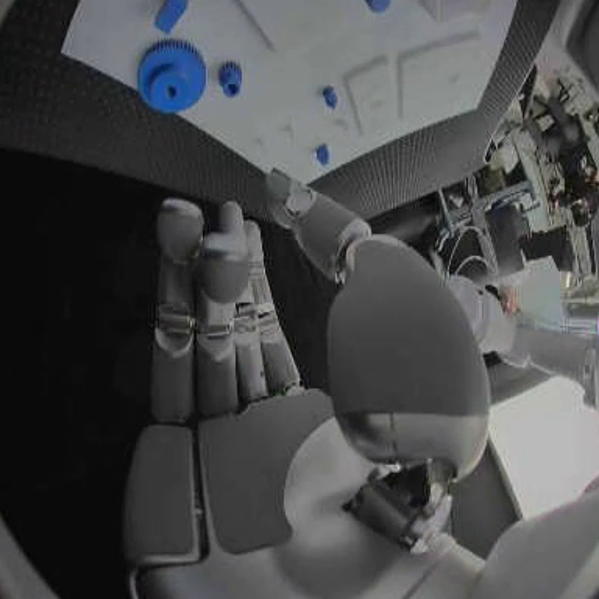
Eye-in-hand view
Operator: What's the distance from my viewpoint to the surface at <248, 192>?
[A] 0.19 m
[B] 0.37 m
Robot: B
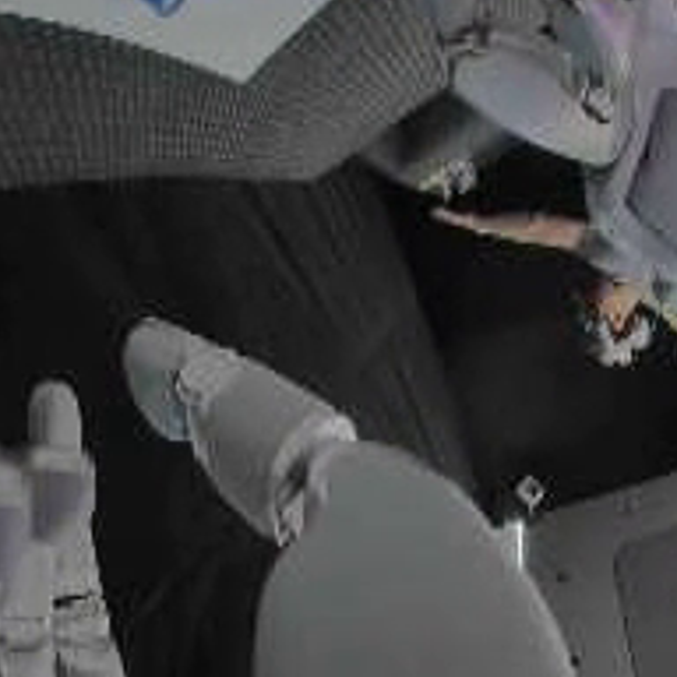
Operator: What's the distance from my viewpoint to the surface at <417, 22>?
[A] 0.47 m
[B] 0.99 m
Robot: A
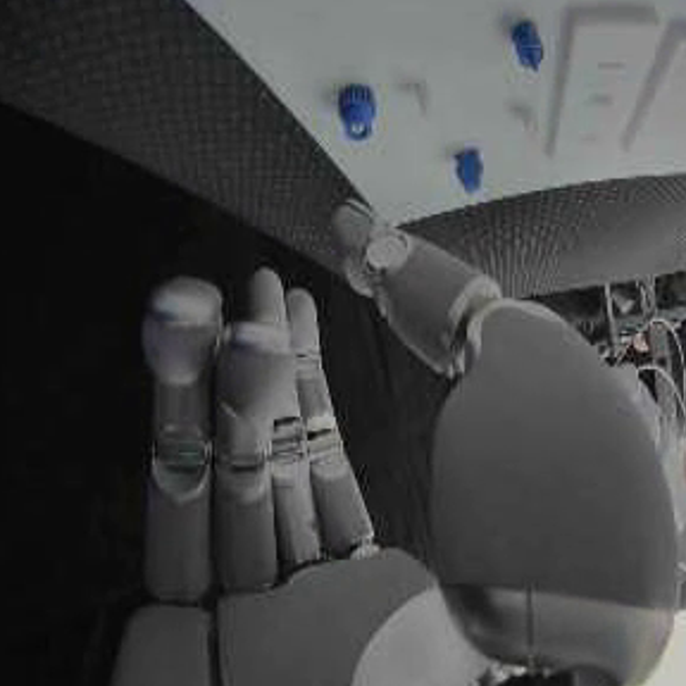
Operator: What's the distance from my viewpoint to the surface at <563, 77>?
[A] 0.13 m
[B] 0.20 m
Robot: A
